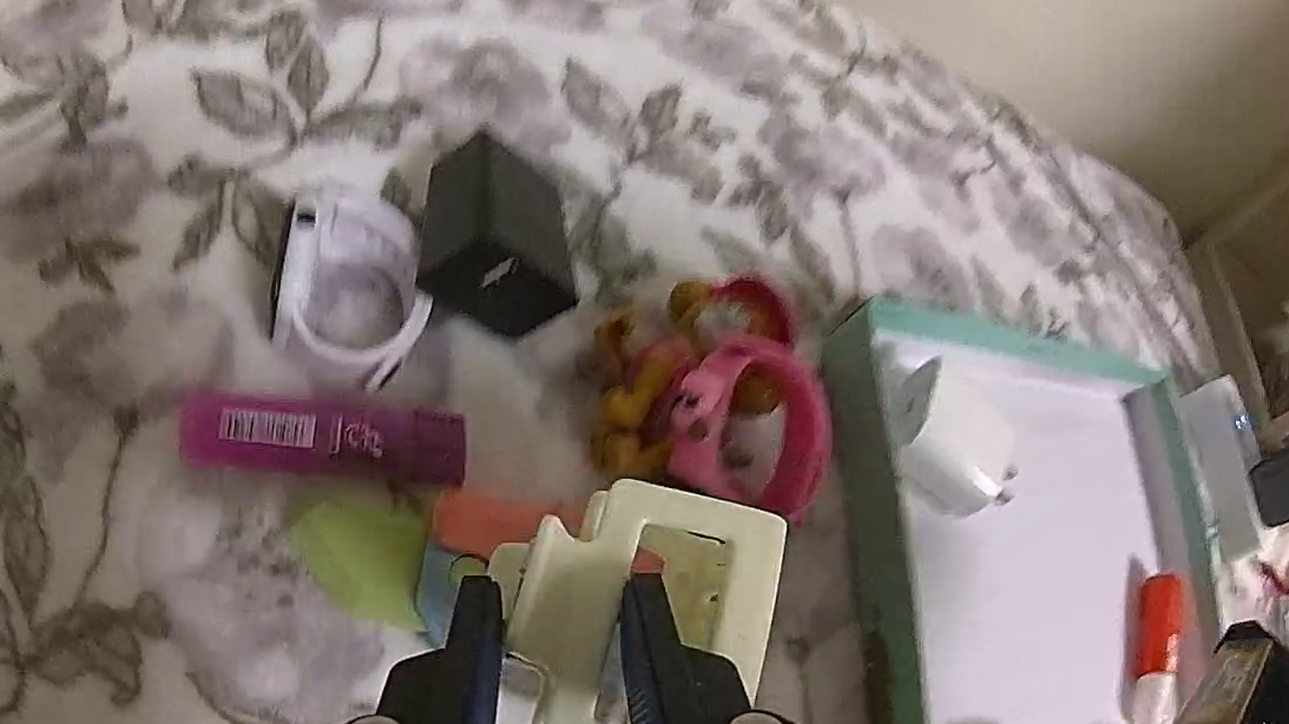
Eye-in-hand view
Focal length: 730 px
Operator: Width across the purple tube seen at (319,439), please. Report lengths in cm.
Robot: 2 centimetres.
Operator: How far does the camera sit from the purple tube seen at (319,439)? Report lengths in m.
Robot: 0.19 metres.
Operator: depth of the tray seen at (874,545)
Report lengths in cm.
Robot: 21 centimetres.
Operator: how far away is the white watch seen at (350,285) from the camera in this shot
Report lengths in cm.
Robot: 22 centimetres.
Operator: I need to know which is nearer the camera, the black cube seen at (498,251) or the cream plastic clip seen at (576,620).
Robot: The cream plastic clip.
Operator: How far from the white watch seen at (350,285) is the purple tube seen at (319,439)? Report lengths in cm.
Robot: 6 centimetres.
